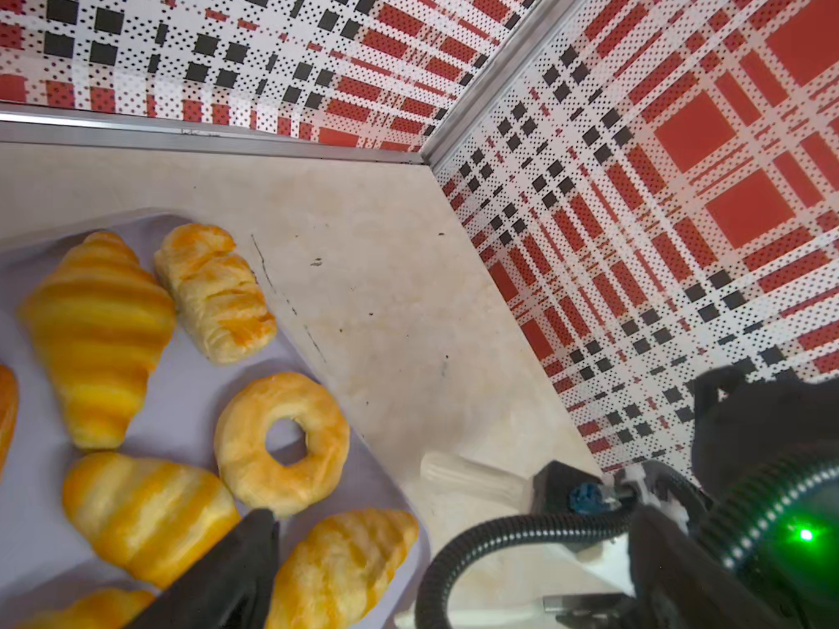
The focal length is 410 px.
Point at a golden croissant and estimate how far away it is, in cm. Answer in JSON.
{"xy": [100, 312], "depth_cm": 26.4}
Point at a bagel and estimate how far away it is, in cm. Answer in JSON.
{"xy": [271, 486], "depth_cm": 30.1}
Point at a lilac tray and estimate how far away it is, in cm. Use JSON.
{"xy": [35, 567], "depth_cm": 22.9}
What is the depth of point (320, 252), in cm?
47.1
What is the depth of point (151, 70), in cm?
40.8
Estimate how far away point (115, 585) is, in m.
0.25
